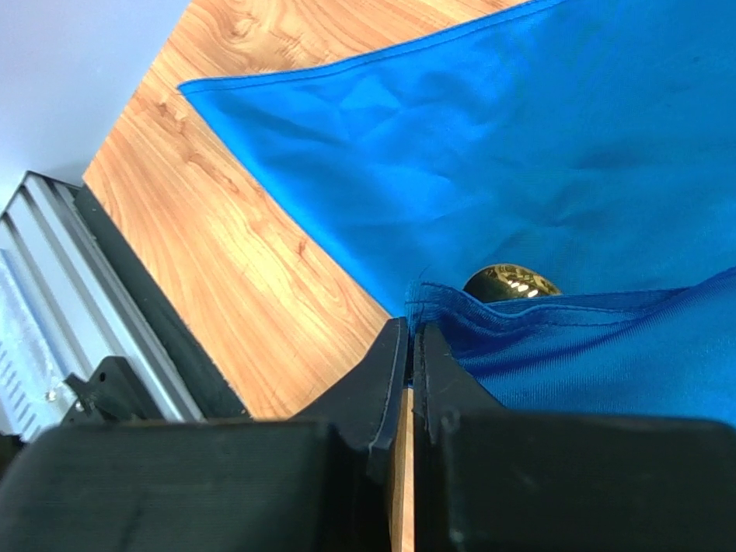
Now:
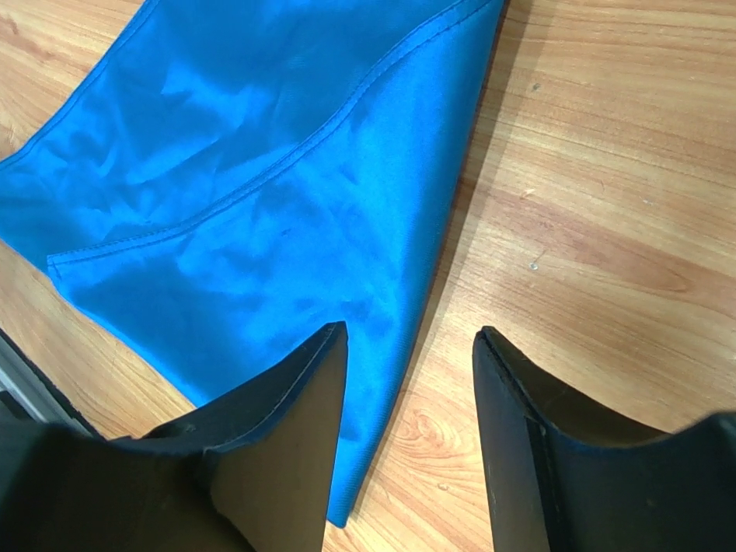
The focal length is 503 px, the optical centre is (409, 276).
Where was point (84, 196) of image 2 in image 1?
[419, 154]
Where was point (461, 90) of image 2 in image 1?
out of view
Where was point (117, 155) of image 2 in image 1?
[522, 121]
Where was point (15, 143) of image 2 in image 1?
[297, 57]
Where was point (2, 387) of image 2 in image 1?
[116, 348]
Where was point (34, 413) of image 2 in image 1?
[168, 404]
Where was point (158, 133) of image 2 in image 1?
[632, 115]
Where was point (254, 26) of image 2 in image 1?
out of view
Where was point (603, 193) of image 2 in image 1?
out of view
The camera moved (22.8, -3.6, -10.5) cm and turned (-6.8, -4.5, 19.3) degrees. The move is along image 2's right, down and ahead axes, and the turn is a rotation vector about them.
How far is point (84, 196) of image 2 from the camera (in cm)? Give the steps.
Match in image 1: (419, 154)
Lens distortion: small
Without the rotation = (419, 154) rotated by (6.8, 4.5, -19.3) degrees = (406, 86)
Shift in x = 406 - 84 = 322 px
Pixels from centre = 406 - 409 = -3 px
Depth = (focal length × move right - pixels from centre × move ahead) / shift = (503 × 22.8 - (-3) × (-10.5)) / 322 = (11468.4 - 31.5) / 322 = 11436.9 / 322 = 35.5 cm
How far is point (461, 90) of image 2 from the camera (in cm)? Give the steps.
Match in image 1: out of view, so can't triangulate
Estimated depth ≈ 17.4 cm
